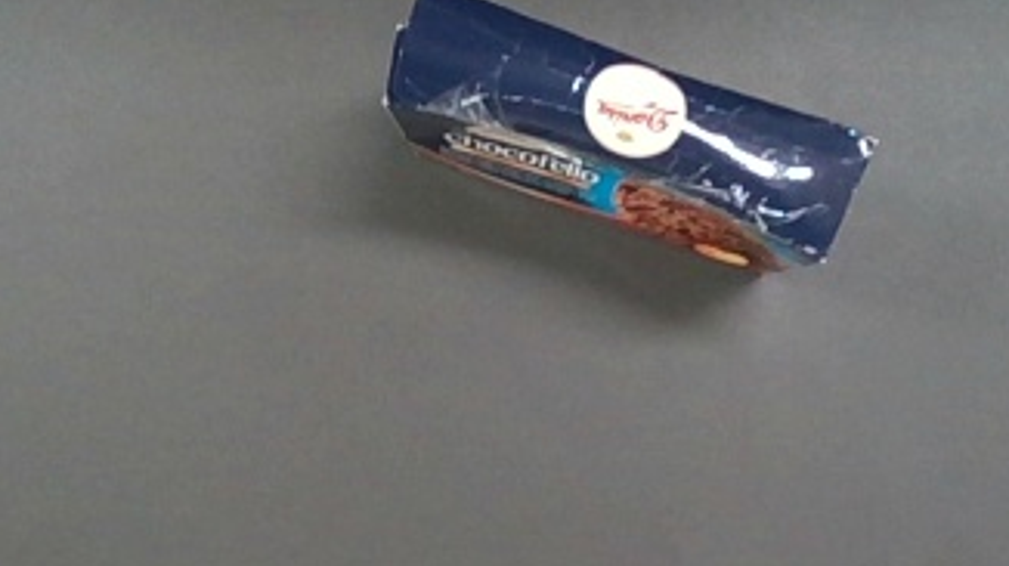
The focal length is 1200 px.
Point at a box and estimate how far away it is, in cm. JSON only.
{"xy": [524, 103], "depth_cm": 37.9}
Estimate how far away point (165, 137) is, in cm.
50.5
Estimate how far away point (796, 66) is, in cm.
49.8
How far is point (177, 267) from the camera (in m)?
0.510
